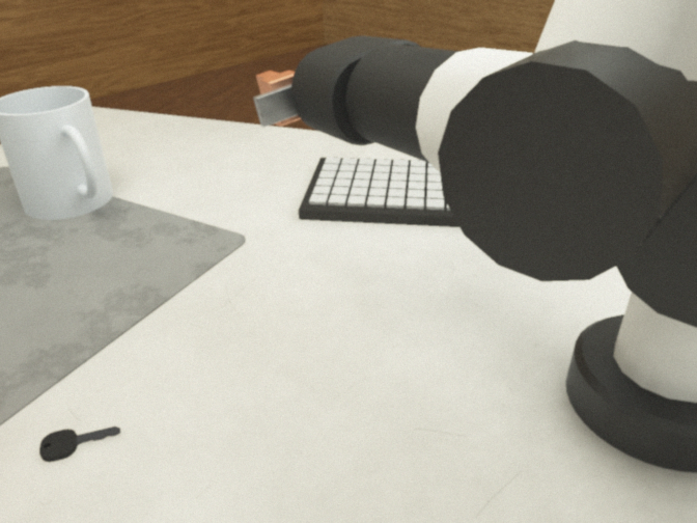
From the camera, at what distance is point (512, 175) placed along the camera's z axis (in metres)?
0.212

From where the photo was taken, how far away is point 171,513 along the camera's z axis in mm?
310

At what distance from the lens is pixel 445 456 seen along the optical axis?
0.341m

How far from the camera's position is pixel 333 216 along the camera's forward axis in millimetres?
573

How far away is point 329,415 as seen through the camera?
36.7cm

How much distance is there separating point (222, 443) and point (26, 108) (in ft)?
1.471

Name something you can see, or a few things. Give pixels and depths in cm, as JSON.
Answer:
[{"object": "key", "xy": [70, 442], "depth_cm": 34.5}, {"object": "mug", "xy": [53, 150], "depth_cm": 55.1}]

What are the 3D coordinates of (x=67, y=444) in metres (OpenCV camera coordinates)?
(-0.167, 0.109, 0.344)

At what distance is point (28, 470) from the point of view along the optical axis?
333mm

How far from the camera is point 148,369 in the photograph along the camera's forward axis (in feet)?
1.321

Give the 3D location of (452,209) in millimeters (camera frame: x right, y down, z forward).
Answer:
(41, -21, 235)

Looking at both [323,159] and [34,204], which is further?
[323,159]

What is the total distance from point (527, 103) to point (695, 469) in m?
0.245

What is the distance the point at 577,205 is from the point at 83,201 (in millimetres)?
522

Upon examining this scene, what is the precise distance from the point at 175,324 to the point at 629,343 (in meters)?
0.308

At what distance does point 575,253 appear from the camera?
20.9 cm
